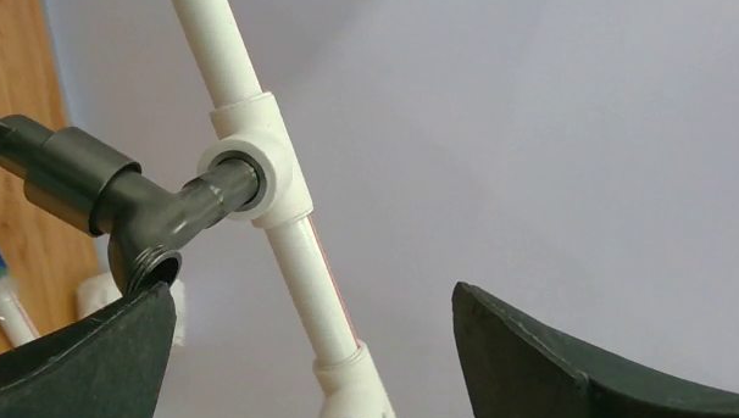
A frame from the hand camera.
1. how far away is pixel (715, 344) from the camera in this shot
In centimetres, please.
Around 63 centimeters
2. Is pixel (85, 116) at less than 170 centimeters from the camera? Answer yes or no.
Yes
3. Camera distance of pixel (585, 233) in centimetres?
Around 66 centimeters
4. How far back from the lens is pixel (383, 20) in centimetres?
Around 72 centimeters
